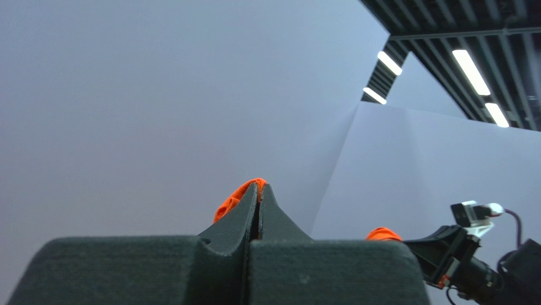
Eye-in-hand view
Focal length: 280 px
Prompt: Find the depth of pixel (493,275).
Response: Its depth is about 41.8 cm.

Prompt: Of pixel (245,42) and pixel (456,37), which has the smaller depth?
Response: Looks like pixel (245,42).

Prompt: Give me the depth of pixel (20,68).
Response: 51.0 cm from the camera.

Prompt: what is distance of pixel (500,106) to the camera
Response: The camera is 411.6 cm from pixel (500,106).

